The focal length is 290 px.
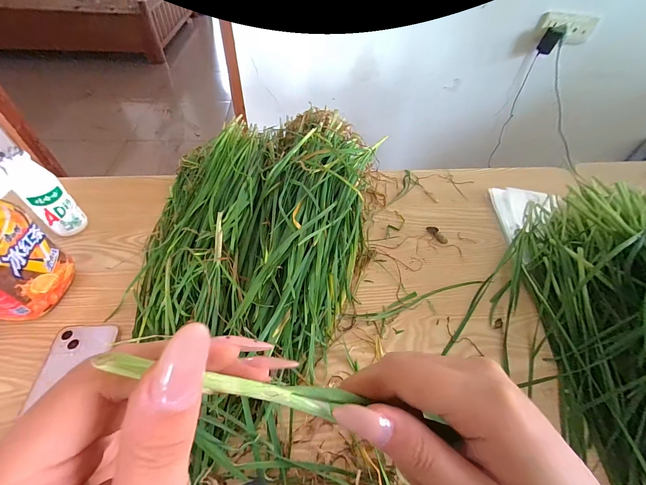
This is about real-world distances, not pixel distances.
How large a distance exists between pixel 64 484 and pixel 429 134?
1272 millimetres

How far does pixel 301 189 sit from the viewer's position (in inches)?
17.65

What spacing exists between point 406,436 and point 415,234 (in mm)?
447

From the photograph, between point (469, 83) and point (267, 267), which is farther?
point (469, 83)

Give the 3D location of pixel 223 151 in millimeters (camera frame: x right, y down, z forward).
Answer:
(-177, -162, 518)

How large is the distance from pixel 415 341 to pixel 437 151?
100.0 centimetres

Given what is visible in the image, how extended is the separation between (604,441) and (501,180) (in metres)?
0.480

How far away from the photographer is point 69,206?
1.518 feet

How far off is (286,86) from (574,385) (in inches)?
41.42

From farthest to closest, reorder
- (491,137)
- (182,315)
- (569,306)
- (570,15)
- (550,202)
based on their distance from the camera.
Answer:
(491,137), (570,15), (550,202), (569,306), (182,315)

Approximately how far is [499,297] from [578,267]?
11.2 cm

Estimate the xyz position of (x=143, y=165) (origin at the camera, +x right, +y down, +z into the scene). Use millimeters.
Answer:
(-1102, -474, 1787)

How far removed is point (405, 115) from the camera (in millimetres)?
1062

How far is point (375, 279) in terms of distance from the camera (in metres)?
0.465

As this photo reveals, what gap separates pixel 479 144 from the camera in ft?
3.944

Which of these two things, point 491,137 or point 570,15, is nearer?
point 570,15

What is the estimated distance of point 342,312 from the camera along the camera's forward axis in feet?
1.378

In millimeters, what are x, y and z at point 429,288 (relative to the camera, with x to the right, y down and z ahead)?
(167, 72, 454)

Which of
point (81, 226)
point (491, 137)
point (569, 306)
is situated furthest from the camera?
point (491, 137)

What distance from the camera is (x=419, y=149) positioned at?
45.82 inches

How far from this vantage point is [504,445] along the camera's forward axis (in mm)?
106

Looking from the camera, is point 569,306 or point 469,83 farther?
point 469,83

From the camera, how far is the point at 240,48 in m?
0.894
